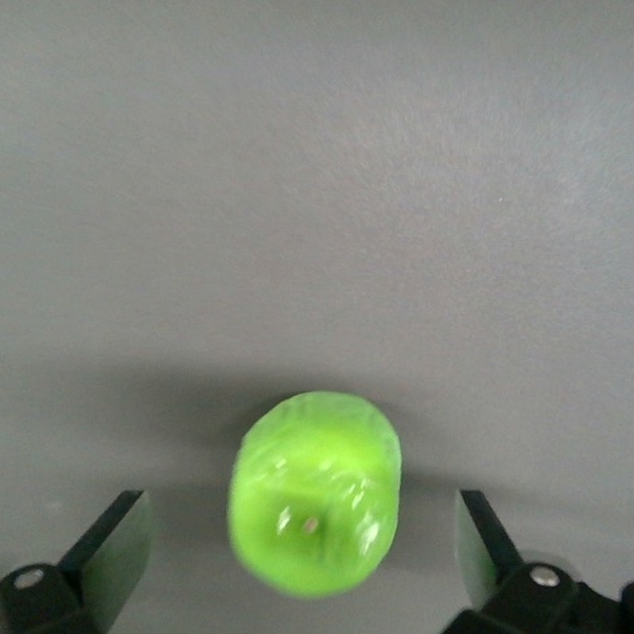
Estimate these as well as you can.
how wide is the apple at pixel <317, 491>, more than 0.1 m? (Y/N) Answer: N
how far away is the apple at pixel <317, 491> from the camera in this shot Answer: 16.4 cm
